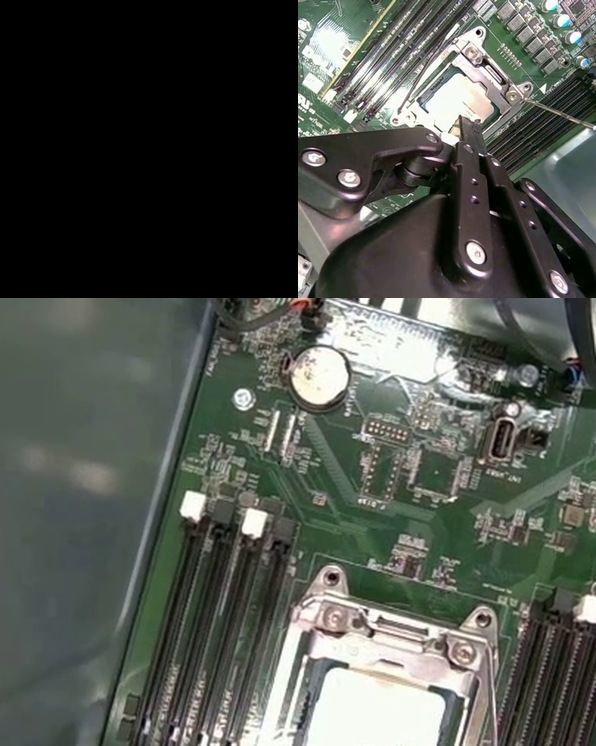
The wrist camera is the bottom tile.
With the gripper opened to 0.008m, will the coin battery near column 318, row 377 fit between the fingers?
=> Nope.
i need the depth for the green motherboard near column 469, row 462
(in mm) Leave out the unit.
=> 207
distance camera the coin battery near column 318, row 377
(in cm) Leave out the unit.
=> 20.0
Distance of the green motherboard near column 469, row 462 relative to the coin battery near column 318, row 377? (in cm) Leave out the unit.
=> 6.1
